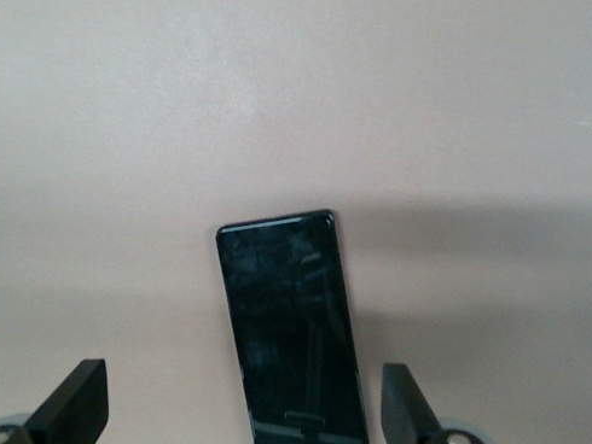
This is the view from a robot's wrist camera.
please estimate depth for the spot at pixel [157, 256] About 11.7 in from the camera.
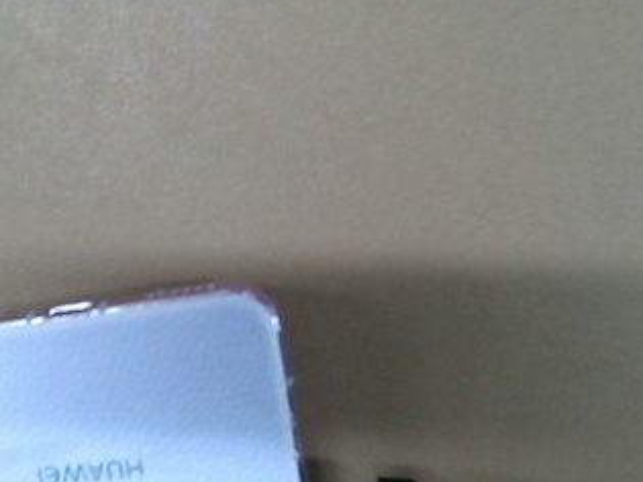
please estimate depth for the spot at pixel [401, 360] About 6.3 in from the camera.
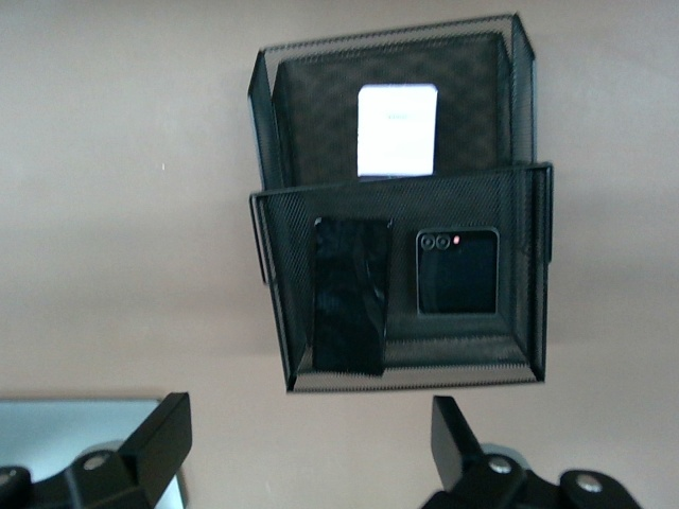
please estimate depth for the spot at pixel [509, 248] About 17.4 in from the camera.
